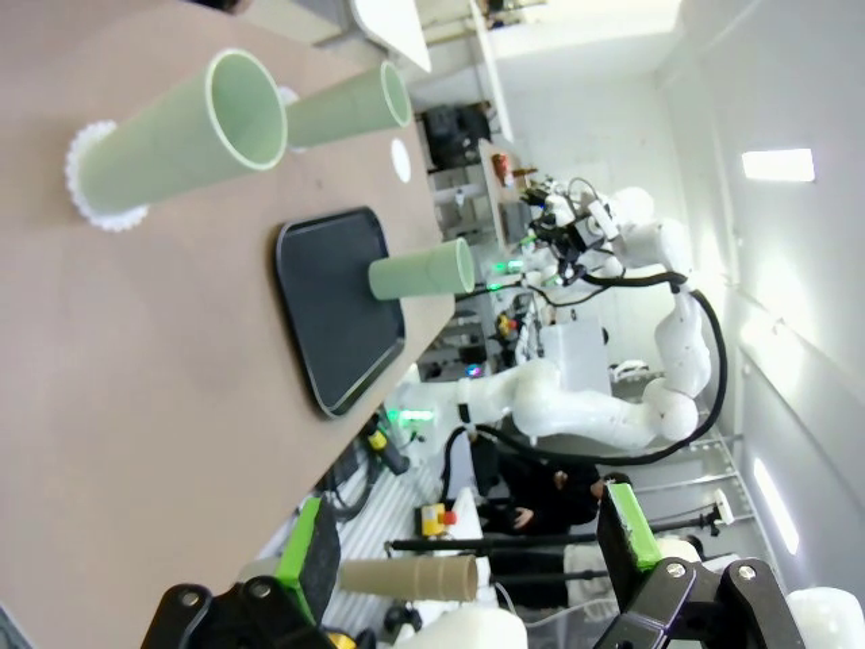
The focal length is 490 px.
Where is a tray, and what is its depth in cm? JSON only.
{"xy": [339, 304], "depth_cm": 70.2}
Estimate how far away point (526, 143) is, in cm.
504.2
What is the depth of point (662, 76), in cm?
431.9
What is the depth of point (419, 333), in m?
1.010
